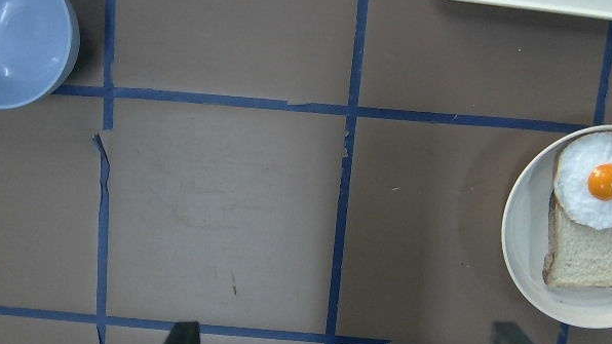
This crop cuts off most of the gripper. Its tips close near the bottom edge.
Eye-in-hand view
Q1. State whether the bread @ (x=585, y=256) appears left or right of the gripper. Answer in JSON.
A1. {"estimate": "right"}

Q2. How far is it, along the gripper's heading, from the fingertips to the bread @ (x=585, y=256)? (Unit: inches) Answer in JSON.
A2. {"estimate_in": 11.7}

